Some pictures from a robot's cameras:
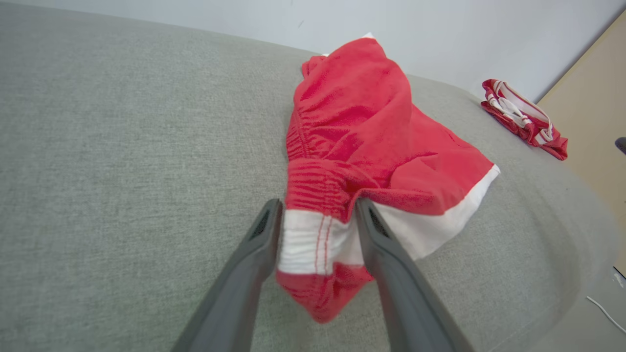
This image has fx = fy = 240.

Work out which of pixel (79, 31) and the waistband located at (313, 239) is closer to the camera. waistband located at (313, 239)
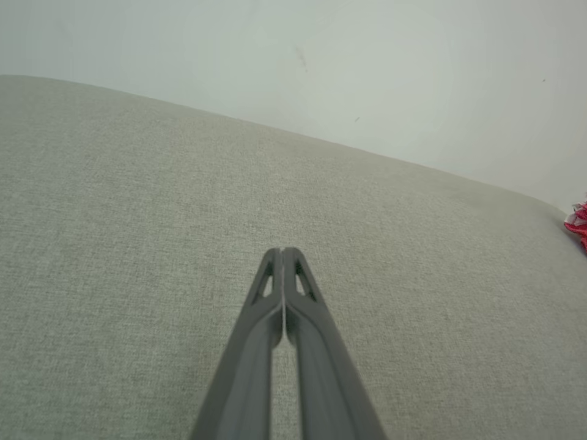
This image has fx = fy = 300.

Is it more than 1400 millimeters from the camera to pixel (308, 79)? No
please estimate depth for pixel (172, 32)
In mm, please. 514
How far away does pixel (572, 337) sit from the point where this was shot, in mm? 266
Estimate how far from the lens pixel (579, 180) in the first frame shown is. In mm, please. 416
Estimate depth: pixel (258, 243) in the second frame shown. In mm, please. 216
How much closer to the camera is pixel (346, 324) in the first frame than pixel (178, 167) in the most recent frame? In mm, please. 137
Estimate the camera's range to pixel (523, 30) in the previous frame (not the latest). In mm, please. 789
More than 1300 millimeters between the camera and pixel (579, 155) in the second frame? No
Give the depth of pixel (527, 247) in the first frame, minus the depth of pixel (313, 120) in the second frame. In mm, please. -441
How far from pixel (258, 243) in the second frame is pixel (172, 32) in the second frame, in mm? 502
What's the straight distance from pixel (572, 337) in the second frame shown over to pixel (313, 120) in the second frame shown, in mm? 542
